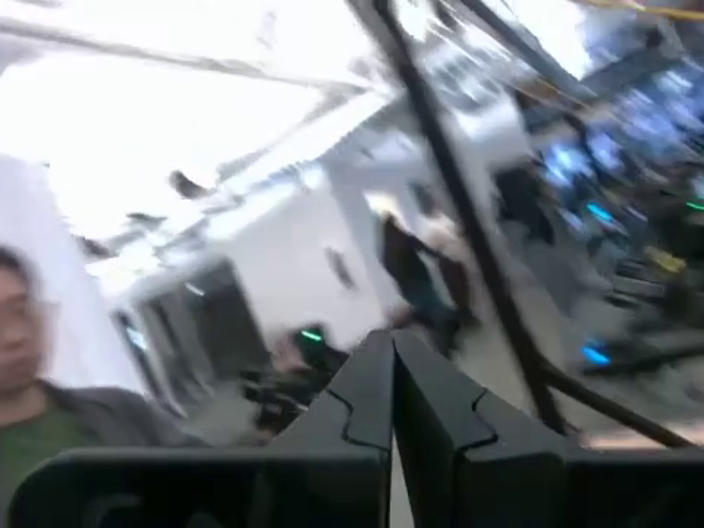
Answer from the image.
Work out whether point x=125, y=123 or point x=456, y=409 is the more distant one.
Point x=125, y=123 is deeper.
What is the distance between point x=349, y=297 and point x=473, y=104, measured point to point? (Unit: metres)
Just about 2.39 metres.
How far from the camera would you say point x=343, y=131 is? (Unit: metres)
I'd say 5.22 metres.
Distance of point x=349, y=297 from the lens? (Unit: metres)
Maybe 5.29 metres.
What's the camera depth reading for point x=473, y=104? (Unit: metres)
Around 4.89 metres.
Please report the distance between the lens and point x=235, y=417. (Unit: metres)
About 5.18 metres from the camera.
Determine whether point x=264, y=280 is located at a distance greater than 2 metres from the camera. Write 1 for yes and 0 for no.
1
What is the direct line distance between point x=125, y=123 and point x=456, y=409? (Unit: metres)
4.06 metres or so.
